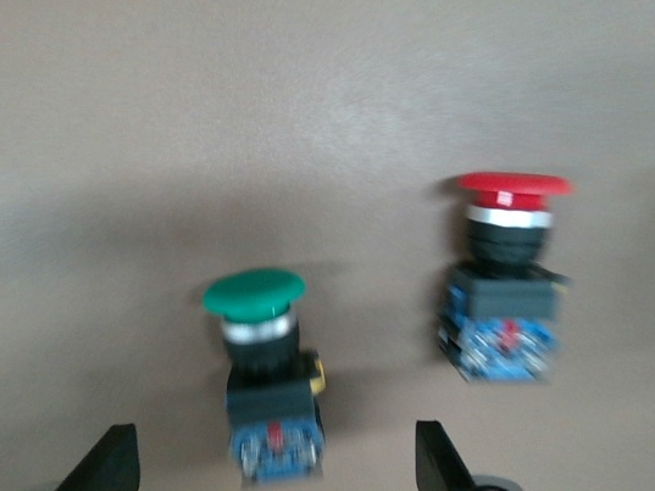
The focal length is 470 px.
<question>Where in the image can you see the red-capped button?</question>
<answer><505, 277></answer>
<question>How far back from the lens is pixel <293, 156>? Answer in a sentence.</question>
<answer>The distance from the camera to pixel <293, 156> is 189mm.</answer>
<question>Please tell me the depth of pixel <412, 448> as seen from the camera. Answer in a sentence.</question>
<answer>The estimated depth of pixel <412, 448> from the camera is 215mm.</answer>
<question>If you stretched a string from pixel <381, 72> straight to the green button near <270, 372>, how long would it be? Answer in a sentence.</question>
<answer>A string stretched from pixel <381, 72> to the green button near <270, 372> would measure 124mm.</answer>
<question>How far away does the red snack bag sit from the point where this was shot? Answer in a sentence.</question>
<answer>I can't answer that: there isn't a red snack bag in the photo.</answer>
